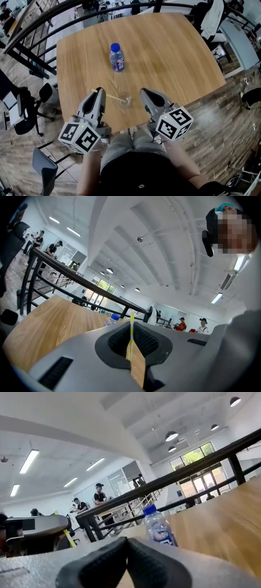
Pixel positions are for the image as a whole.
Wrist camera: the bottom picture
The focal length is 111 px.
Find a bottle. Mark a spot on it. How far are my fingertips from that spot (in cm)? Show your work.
Where the fingertips would meet: at (117, 535), depth ~ 10.7 cm
Bottle: at (157, 527), depth ~ 27.9 cm
Ahead = object depth - fingertip depth = 27.9 - 10.7 = 17.2 cm
Right of the fingertips ~ 9.5 cm
Down from the fingertips ~ 6.5 cm
Distance = sqrt(ahead**2 + right**2 + down**2) = sqrt(17.2**2 + 9.5**2 + 6.5**2) = 20.7 cm
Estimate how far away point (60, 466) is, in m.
4.937
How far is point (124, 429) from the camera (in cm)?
439.1
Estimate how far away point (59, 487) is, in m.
6.331
